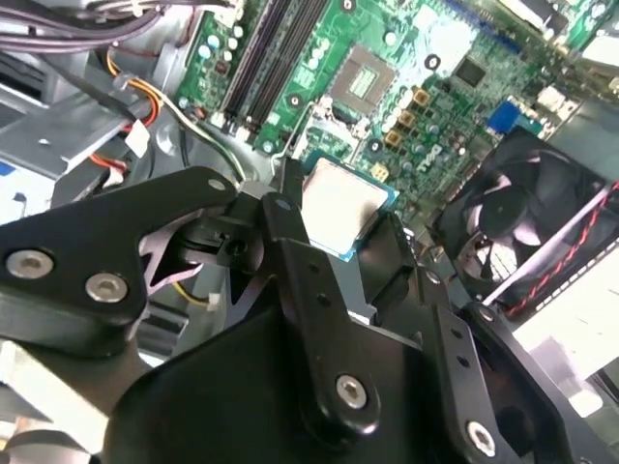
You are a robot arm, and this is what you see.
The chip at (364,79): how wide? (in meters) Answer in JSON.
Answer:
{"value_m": 0.036}
